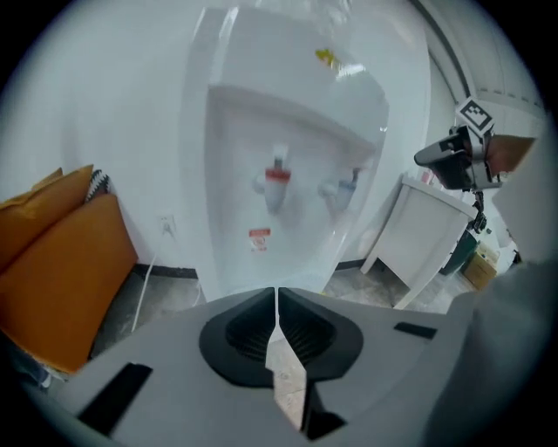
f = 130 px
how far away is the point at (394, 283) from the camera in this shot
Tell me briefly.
From where the picture was taken, the point at (394, 283) is about 89.4cm away.
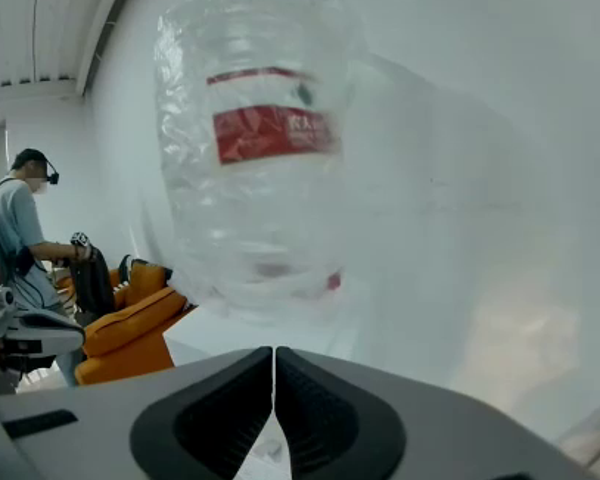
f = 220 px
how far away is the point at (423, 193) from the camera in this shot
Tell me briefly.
From where the picture was taken, the point at (423, 193) is about 39.1cm away.
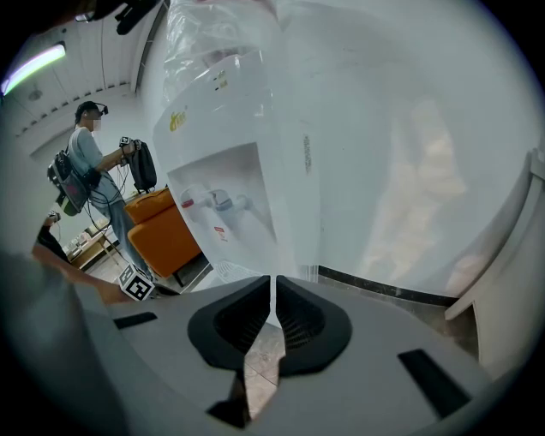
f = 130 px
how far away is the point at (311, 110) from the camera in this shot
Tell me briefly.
From where the picture was taken, the point at (311, 110) is about 32.4cm away.
